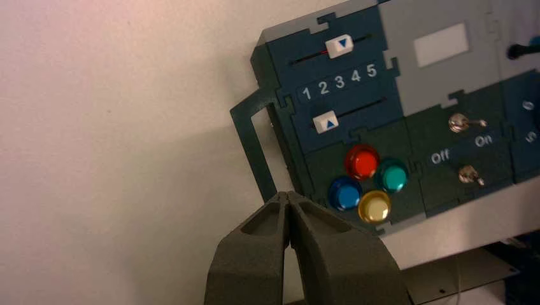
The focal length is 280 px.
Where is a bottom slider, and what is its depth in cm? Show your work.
Location: (325, 121)
Edges: (315, 126), (336, 117)
Apparent span = √((336 − 315)² + (126 − 117)²) = 23 px
Real span ≈ 1.8 cm
Depth = focal length × real span ÷ apparent span = 280 × 1.8 ÷ 23 = 21.9 cm
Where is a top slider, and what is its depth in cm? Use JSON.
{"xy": [338, 44], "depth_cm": 21.4}
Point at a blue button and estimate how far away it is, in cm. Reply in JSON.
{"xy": [345, 194], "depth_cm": 24.8}
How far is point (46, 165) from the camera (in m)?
0.304
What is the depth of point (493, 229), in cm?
39.0
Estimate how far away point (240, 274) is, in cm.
6.9
